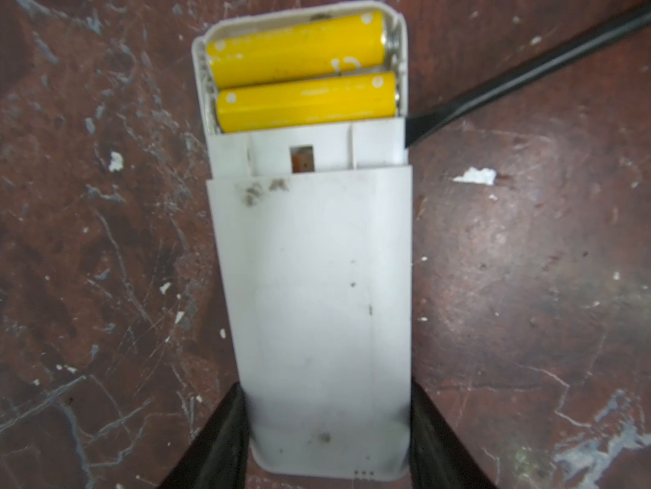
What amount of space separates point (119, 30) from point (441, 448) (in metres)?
0.139

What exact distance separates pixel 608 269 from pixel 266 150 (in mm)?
102

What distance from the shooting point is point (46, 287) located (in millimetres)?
109

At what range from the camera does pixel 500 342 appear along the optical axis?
0.087m

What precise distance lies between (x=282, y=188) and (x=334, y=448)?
7.4 centimetres

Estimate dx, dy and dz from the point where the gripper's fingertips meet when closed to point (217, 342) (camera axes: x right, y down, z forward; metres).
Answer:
(-0.042, -0.017, 0.009)

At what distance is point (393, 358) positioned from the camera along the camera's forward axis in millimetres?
75

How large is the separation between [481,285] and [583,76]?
0.057 meters

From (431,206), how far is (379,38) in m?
0.043

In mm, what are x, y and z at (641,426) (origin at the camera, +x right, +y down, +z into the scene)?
(104, 56, 87)

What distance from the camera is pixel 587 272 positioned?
79 mm

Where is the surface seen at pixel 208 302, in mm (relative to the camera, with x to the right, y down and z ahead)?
(-42, 20, 100)

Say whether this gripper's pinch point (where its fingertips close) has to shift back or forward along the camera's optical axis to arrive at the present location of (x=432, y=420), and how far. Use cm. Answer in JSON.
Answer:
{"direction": "back", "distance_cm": 2.0}

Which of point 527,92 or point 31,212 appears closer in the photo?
point 527,92

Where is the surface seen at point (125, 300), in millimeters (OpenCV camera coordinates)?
(-75, 19, 105)

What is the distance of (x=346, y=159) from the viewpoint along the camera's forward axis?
0.219ft

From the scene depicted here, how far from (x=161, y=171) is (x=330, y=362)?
7.8cm

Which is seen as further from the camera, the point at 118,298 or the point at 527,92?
the point at 118,298

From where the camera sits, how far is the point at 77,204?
0.323 feet

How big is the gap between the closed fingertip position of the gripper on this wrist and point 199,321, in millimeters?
54

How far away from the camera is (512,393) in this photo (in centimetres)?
9.1

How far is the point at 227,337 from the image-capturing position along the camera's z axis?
102 millimetres

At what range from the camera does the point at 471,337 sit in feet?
0.290

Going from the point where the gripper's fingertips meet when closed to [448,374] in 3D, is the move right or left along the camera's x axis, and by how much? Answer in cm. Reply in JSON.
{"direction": "right", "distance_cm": 4.0}
